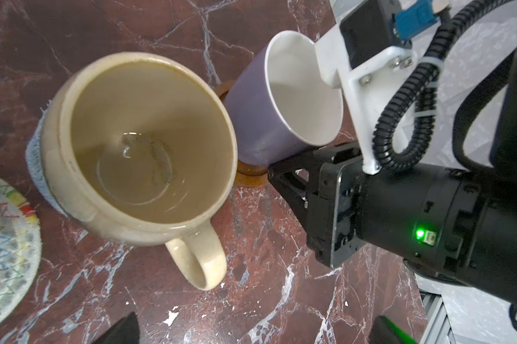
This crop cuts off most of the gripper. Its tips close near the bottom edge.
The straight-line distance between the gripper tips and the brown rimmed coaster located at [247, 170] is 17.4 centimetres.
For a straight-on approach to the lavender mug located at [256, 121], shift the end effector 0.5 centimetres right and 5.1 centimetres up.
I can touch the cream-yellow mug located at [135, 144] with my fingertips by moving 9.3 centimetres left, 3.4 centimetres up and 13.0 centimetres forward.
